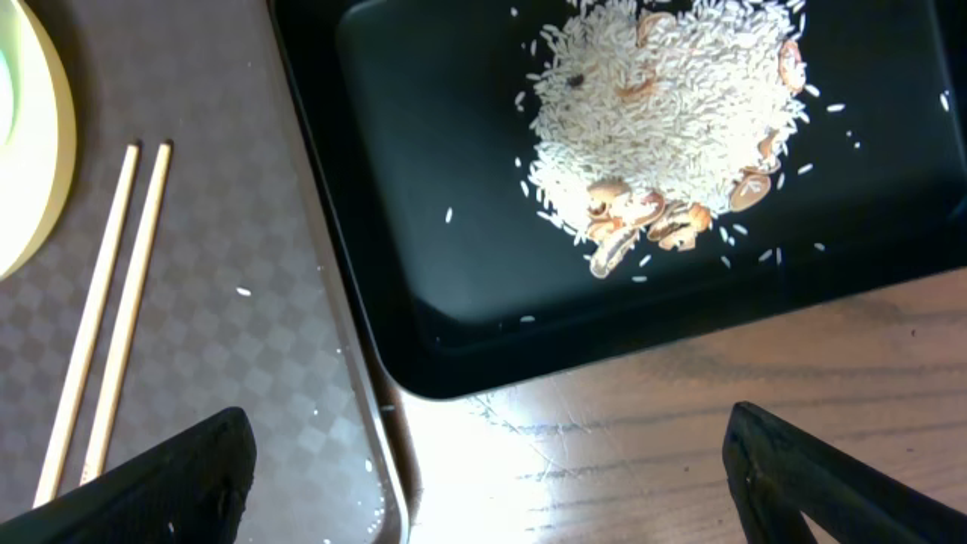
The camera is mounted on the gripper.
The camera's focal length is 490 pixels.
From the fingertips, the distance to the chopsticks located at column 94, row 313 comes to 0.25 metres.
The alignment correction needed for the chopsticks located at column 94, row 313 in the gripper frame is 0.20 metres to the left and 0.05 metres down.
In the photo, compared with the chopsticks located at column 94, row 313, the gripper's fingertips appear lower.
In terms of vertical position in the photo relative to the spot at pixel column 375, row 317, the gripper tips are further down.
